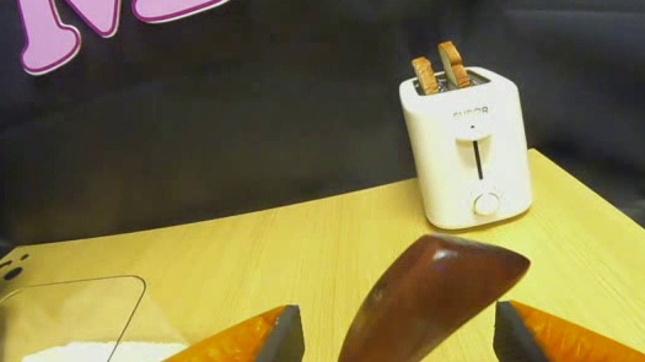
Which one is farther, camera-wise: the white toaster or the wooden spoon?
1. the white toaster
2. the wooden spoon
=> 1
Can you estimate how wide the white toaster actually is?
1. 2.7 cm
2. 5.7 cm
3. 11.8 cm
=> 3
